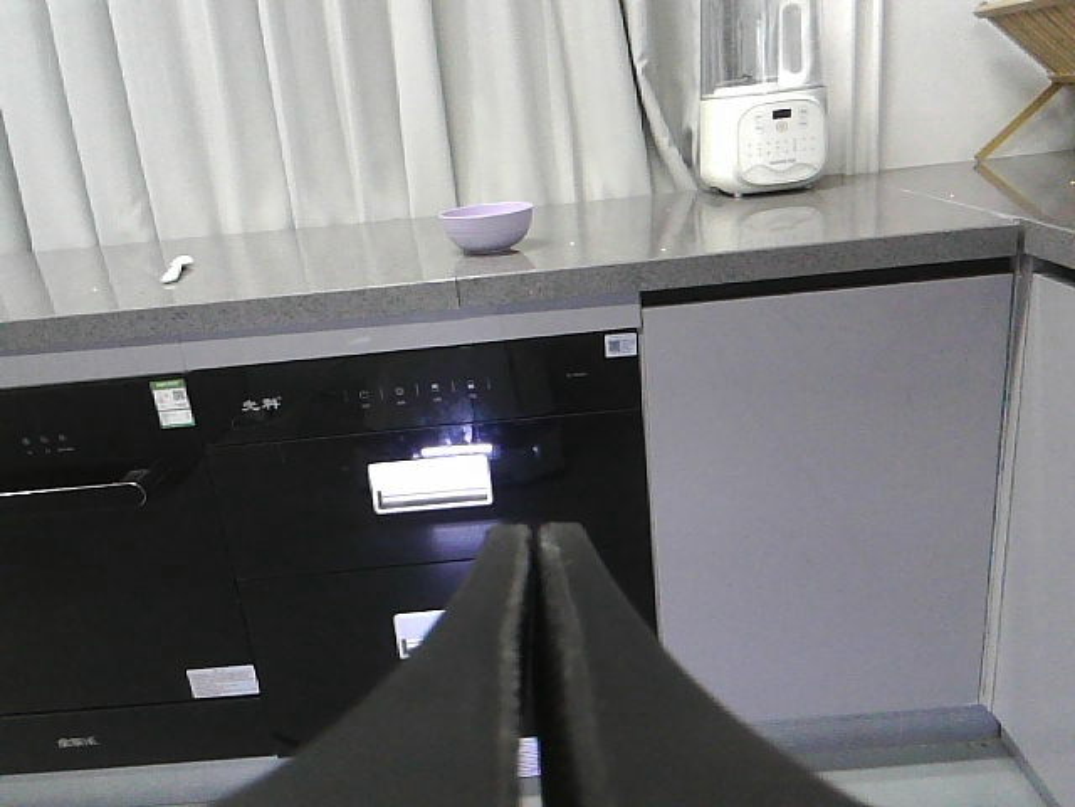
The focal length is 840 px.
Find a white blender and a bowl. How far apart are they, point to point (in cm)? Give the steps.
White blender: pixel (760, 101), depth ≈ 137.1 cm
Bowl: pixel (484, 227), depth ≈ 112.2 cm
Gap in the image plane ≈ 50.1 cm
Depth gap = 137.1 - 112.2 = 24.9 cm
Distance = √(gap in the image plane² + depth gap²) = √(50.1² + 24.9²) = 55.9 cm
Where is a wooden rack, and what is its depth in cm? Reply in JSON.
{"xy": [1033, 41], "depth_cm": 139.9}
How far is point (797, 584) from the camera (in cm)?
118.3
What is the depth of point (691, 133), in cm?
162.4
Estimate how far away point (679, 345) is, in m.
1.070
